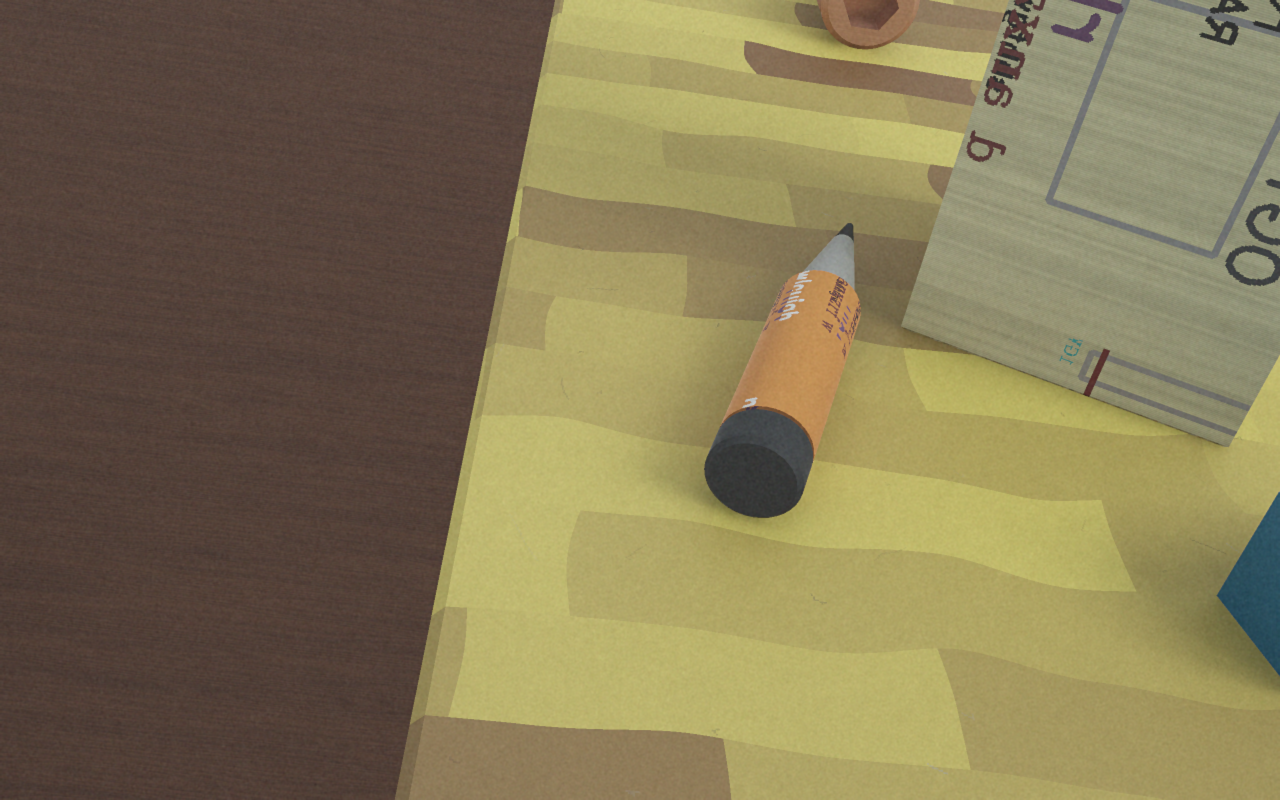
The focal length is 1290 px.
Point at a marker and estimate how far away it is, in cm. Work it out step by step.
Pixel: (787, 388)
Endpoints: (752, 354), (838, 382)
Apparent span = √((838 − 752)² + (382 − 354)²) = 90 px
Actual span ≈ 1.7 cm
Distance = focal length × actual span / apparent span = 1290 × 1.7 / 90 = 24.4 cm
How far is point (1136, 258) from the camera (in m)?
0.253
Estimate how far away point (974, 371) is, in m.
0.275
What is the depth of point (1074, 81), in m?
0.241
